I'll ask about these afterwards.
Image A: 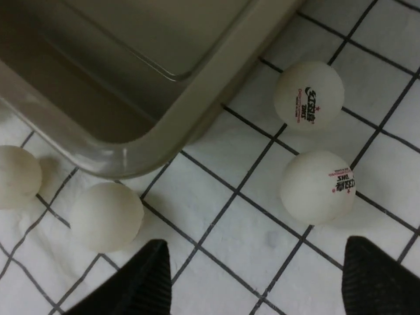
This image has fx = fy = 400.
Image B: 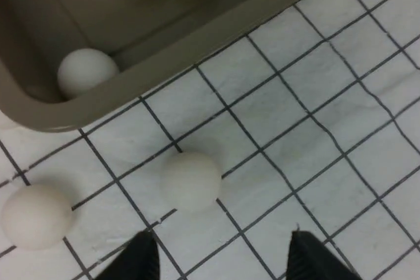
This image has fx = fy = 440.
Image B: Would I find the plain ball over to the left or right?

left

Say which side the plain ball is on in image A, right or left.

left

